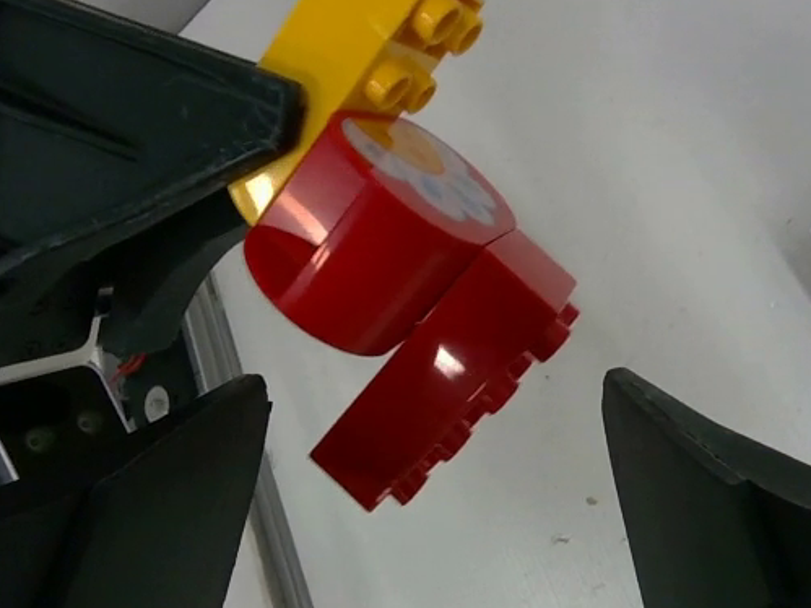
From the fingertips, how far forward (along the gripper axis) is the yellow lego at pixel [379, 17]?
[A] 3.5 centimeters
[B] 1.8 centimeters
[A]

